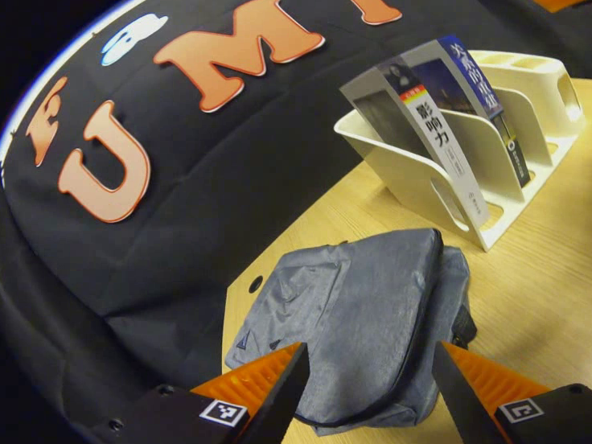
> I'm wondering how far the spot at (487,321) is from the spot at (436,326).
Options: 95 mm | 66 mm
66 mm
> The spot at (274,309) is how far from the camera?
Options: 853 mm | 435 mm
435 mm
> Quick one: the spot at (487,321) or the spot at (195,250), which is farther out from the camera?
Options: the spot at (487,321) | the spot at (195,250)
the spot at (195,250)
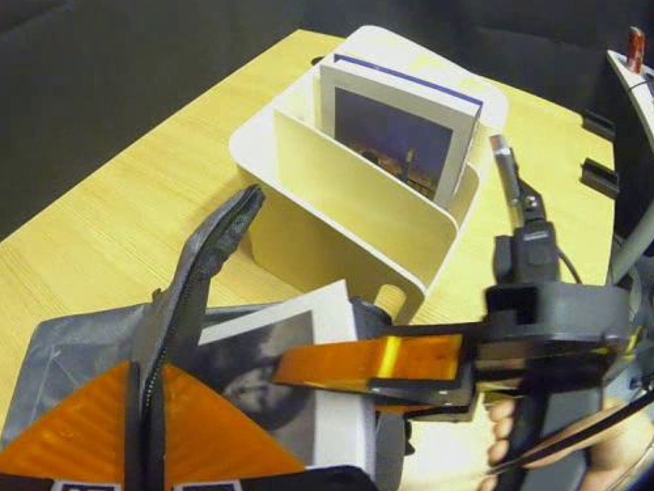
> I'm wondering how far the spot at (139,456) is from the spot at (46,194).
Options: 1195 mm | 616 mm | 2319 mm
616 mm
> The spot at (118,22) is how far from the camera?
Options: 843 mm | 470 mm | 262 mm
470 mm
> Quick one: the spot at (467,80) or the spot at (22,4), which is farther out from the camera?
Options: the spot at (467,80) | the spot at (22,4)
the spot at (467,80)
